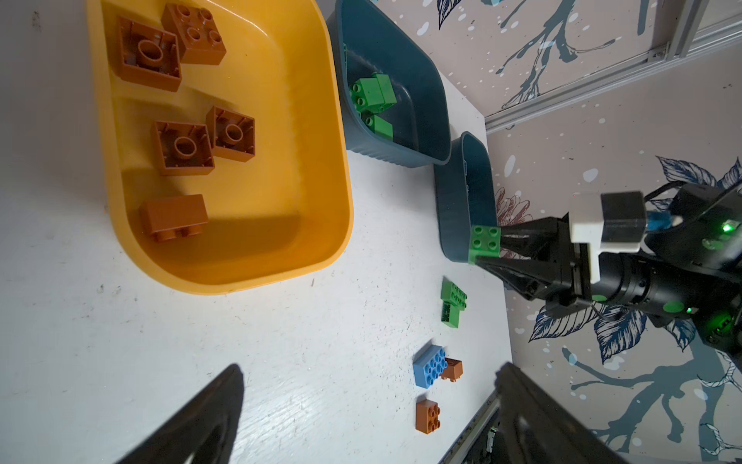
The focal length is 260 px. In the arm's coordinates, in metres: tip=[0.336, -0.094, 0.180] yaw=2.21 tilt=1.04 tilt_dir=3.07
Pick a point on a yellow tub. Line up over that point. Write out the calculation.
Yellow tub: at (279, 203)
Going straight down, the gripper lands at: (207, 336)
Error right in the picture: about 0.047 m
Error up in the picture: about 0.110 m
Picture right, in the arm's axes = (cos(yaw), sin(yaw)) = (cos(2.21), sin(2.21)) = (-0.597, 0.803)
Picture up, in the arm's axes = (-sin(yaw), cos(yaw)) = (-0.803, -0.597)
Move = error right * picture right + error up * picture up = 0.047 * (-0.597, 0.803) + 0.110 * (-0.803, -0.597) = (-0.116, -0.028) m
New position = tip + move = (0.336, -0.094) + (-0.116, -0.028) = (0.220, -0.122) m
Length of the move = sqrt((-0.116)^2 + (-0.028)^2) = 0.119 m
Lined up already (within 0.02 m)? 0.119 >= 0.02, so no
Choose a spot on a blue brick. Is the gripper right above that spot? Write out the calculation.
Blue brick: at (429, 366)
Going straight down, the gripper lands at: (207, 336)
Error right in the picture: about 0.297 m
Error up in the picture: about -0.068 m
Picture right, in the arm's axes = (cos(yaw), sin(yaw)) = (cos(2.21), sin(2.21)) = (-0.597, 0.803)
Picture up, in the arm's axes = (-sin(yaw), cos(yaw)) = (-0.803, -0.597)
Move = error right * picture right + error up * picture up = 0.297 * (-0.597, 0.803) + (-0.068) * (-0.803, -0.597) = (-0.123, 0.279) m
New position = tip + move = (0.336, -0.094) + (-0.123, 0.279) = (0.213, 0.185) m
Length of the move = sqrt((-0.123)^2 + 0.279^2) = 0.305 m
Lined up (within 0.02 m)? 0.305 >= 0.02, so no
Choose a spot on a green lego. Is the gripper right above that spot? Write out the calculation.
Green lego: at (485, 234)
Going straight down, the gripper lands at: (207, 336)
Error right in the picture: about 0.230 m
Error up in the picture: about 0.090 m
Picture right, in the arm's axes = (cos(yaw), sin(yaw)) = (cos(2.21), sin(2.21)) = (-0.597, 0.803)
Picture up, in the arm's axes = (-sin(yaw), cos(yaw)) = (-0.803, -0.597)
Move = error right * picture right + error up * picture up = 0.230 * (-0.597, 0.803) + 0.090 * (-0.803, -0.597) = (-0.210, 0.131) m
New position = tip + move = (0.336, -0.094) + (-0.210, 0.131) = (0.126, 0.037) m
Length of the move = sqrt((-0.210)^2 + 0.131^2) = 0.248 m
Lined up (within 0.02 m)? 0.248 >= 0.02, so no
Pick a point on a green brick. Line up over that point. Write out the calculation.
Green brick: at (452, 295)
Going straight down, the gripper lands at: (207, 336)
Error right in the picture: about 0.390 m
Error up in the picture: about 0.027 m
Picture right, in the arm's axes = (cos(yaw), sin(yaw)) = (cos(2.21), sin(2.21)) = (-0.597, 0.803)
Picture up, in the arm's axes = (-sin(yaw), cos(yaw)) = (-0.803, -0.597)
Move = error right * picture right + error up * picture up = 0.390 * (-0.597, 0.803) + 0.027 * (-0.803, -0.597) = (-0.255, 0.297) m
New position = tip + move = (0.336, -0.094) + (-0.255, 0.297) = (0.081, 0.203) m
Length of the move = sqrt((-0.255)^2 + 0.297^2) = 0.391 m
Lined up already (within 0.02 m)? 0.391 >= 0.02, so no
